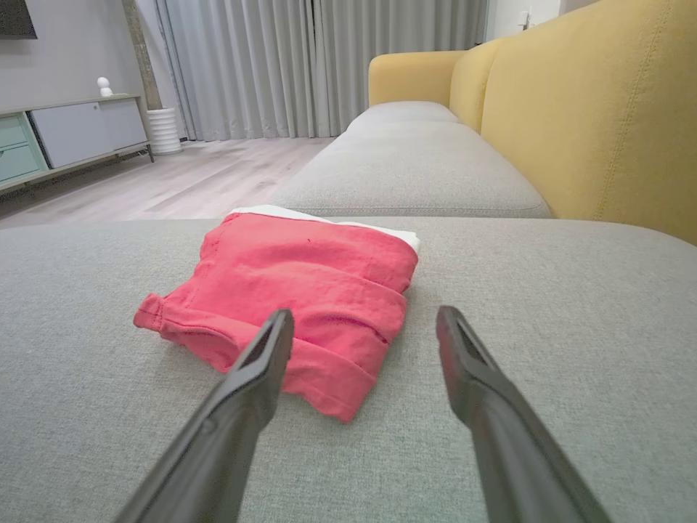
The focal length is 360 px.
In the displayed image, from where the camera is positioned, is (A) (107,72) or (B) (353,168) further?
(A) (107,72)

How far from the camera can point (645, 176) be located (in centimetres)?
52.5

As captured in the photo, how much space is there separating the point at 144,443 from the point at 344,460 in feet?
0.37

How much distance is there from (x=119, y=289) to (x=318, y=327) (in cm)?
22.2

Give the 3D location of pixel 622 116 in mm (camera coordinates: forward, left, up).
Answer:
(517, -401, 213)

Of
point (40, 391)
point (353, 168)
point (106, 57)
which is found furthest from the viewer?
point (106, 57)

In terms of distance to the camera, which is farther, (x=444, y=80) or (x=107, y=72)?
(x=107, y=72)

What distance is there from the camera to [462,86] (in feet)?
6.44

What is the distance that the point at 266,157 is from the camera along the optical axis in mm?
2886

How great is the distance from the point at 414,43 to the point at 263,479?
3803mm

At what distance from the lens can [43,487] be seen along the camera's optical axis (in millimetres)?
176

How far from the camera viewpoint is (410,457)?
0.18 metres

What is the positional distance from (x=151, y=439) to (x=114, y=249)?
29.3 cm

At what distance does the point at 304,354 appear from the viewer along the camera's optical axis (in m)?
0.19

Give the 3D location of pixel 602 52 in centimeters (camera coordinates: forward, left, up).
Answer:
(56.6, -40.2, 33.2)

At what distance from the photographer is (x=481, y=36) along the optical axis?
321.8 cm

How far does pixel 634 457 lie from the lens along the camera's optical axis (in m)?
0.17
